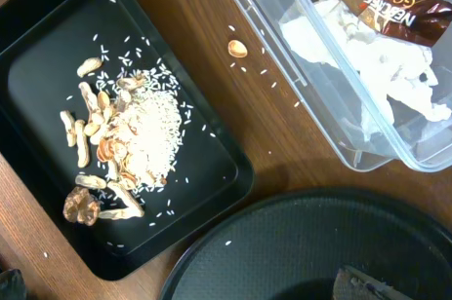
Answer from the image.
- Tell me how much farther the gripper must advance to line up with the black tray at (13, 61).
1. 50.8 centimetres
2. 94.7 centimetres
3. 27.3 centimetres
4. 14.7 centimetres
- 3
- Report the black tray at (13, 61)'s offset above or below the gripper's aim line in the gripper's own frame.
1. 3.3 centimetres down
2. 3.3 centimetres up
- 2
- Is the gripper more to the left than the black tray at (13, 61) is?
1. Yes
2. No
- 2
